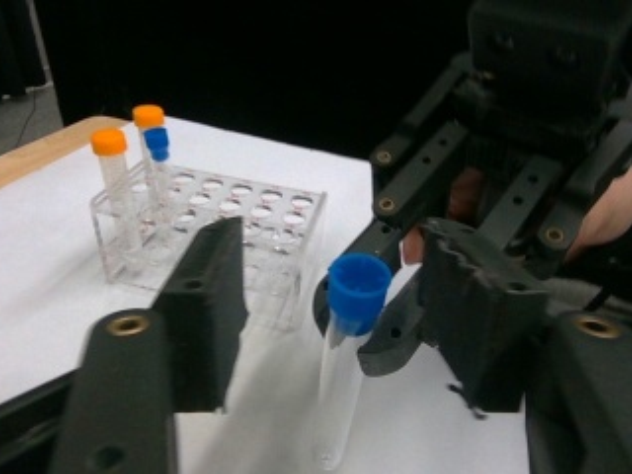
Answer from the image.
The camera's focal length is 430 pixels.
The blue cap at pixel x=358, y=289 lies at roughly 11.3 cm from the camera.
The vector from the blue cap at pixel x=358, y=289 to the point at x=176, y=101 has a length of 123.3 cm.
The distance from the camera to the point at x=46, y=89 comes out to 230.2 cm.
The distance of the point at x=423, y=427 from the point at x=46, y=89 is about 273.8 cm.
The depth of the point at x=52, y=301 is 30.5 cm.
